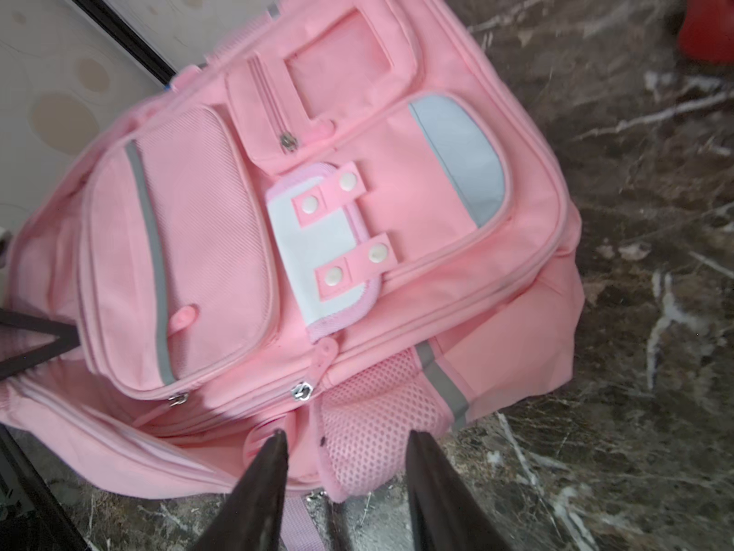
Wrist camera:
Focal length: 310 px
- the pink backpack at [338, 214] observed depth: 21.0 cm.
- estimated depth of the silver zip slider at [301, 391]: 18.9 cm.
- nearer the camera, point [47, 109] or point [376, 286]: Point [376, 286].
